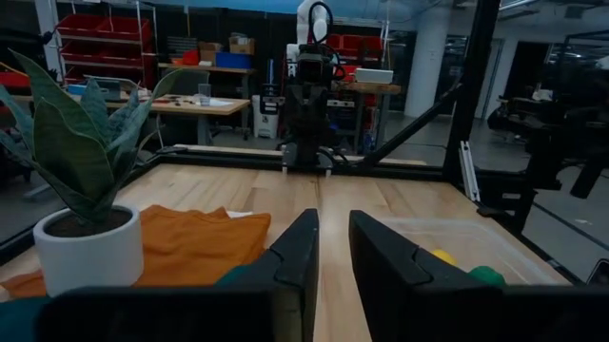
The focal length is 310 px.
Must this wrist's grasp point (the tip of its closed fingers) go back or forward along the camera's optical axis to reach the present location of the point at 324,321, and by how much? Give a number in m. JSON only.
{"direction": "forward", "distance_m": 0.211}

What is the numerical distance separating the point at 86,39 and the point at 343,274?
601.3 cm

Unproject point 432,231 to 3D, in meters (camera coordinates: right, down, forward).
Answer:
(0.214, 0.098, 0.523)

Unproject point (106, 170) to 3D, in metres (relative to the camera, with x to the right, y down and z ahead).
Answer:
(-0.195, -0.003, 0.297)

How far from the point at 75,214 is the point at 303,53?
47.3cm

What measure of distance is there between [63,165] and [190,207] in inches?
11.01

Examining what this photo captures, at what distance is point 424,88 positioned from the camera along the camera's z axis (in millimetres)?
5304

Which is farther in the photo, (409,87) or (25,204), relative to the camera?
(409,87)

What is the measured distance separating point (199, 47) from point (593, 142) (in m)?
5.212

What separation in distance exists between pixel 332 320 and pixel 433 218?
1.121 ft

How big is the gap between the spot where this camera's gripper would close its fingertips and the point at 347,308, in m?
0.269

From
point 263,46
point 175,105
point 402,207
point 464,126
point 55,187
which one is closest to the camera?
point 55,187

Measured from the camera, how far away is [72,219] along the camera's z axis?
0.342m

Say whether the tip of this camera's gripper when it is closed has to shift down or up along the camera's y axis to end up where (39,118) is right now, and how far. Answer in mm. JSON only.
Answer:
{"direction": "up", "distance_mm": 60}

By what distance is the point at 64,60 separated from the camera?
4.823 m

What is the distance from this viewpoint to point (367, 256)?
3.30 inches

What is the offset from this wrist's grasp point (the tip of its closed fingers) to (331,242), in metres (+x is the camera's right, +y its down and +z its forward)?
(0.027, 0.085, 0.357)

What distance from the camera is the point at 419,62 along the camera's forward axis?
5210mm

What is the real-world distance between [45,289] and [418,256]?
1.371ft

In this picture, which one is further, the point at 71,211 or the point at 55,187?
the point at 71,211

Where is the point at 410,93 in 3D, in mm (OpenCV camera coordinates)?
(1812, -1409, 5367)

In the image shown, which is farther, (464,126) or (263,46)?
(263,46)

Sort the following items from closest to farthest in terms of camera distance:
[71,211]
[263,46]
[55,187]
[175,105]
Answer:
[55,187]
[71,211]
[175,105]
[263,46]

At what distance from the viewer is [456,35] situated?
16.755 ft

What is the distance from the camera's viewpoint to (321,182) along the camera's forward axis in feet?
2.345

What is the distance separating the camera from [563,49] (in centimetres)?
495.4

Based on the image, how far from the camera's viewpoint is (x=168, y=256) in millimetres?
398
